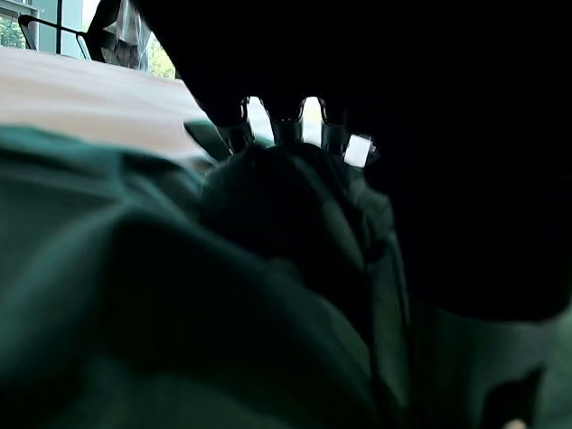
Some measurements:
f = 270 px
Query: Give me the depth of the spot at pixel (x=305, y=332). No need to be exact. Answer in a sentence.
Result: I'd estimate 72 mm.
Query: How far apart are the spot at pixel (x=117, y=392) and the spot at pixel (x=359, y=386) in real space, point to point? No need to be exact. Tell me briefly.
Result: About 59 mm.
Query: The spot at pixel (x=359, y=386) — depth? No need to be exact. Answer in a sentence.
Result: It's 67 mm away.
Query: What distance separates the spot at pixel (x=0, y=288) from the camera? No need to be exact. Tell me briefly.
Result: About 73 mm from the camera.
